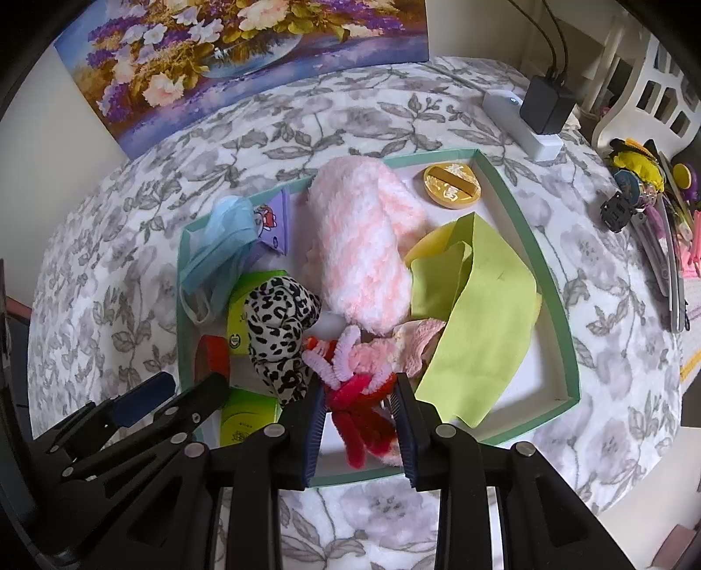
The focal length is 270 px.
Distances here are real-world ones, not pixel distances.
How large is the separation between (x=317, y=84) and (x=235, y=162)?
19.0 centimetres

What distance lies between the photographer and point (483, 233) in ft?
0.49

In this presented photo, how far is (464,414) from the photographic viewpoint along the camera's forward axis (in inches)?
6.35

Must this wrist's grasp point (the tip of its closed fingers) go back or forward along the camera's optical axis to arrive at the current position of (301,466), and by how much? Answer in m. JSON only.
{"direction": "back", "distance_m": 0.062}

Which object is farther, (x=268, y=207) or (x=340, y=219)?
(x=268, y=207)

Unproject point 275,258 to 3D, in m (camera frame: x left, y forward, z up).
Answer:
(0.064, 0.208, 0.040)

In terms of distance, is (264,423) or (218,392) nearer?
(218,392)

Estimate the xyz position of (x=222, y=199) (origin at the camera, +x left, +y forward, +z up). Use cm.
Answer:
(11.1, 19.3, 9.1)

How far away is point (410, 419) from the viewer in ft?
0.28

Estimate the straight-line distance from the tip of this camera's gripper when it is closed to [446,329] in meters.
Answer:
0.05

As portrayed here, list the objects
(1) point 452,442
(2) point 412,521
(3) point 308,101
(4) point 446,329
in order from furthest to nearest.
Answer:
(3) point 308,101, (2) point 412,521, (4) point 446,329, (1) point 452,442

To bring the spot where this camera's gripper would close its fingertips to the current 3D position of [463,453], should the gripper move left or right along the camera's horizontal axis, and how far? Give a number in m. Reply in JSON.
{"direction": "right", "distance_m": 0.030}

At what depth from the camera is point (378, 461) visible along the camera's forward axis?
17.0cm

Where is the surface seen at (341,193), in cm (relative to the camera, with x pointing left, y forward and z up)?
(0.8, 15.1, 6.9)

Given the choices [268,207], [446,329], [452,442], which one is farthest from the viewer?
[268,207]

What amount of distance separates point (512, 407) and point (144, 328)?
0.36m

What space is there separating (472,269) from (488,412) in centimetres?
10.3

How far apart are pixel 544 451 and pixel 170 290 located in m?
0.38

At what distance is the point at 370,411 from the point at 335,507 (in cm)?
12.6

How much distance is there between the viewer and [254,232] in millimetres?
167

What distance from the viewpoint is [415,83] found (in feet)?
0.92

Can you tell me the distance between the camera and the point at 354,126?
0.863ft

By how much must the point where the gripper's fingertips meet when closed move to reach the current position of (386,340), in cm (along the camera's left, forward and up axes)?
(-1.5, 0.7, 2.0)

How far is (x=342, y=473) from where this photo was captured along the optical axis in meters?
0.17

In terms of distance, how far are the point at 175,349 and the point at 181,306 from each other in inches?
2.03

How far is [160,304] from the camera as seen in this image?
0.771ft

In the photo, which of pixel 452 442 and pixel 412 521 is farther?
pixel 412 521
